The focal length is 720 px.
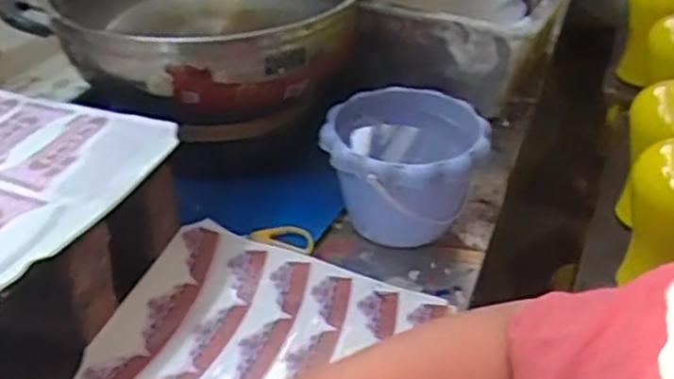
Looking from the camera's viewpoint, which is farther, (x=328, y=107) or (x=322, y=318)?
(x=328, y=107)

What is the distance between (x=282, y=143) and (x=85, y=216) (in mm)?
299

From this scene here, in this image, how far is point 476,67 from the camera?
37.31 inches

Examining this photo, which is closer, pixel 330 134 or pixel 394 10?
pixel 330 134

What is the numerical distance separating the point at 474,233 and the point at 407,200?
0.138 meters

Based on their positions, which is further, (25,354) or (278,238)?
(278,238)

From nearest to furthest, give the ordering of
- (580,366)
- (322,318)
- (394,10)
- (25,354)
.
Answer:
(580,366)
(25,354)
(322,318)
(394,10)

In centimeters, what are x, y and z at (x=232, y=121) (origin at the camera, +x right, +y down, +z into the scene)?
(-11.0, -7.2, 75.9)

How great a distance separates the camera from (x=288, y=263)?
0.695 metres

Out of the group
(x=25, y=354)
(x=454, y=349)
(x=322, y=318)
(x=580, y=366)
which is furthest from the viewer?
(x=322, y=318)

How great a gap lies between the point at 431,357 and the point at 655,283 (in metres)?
0.124

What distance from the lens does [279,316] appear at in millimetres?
648

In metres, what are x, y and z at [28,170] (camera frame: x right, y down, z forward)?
(-0.253, -0.016, 0.589)

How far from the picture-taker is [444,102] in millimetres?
747

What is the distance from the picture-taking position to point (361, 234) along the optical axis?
0.764 metres

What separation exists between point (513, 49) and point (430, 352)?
0.600m

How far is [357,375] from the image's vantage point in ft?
1.258

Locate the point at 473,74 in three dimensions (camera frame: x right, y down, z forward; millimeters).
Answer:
(182, -154, 959)

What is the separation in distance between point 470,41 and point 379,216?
1.018 feet

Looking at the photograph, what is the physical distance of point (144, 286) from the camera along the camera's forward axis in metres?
0.641

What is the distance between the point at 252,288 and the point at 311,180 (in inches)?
8.05

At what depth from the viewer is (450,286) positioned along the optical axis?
26.87 inches

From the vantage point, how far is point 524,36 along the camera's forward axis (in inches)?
35.52
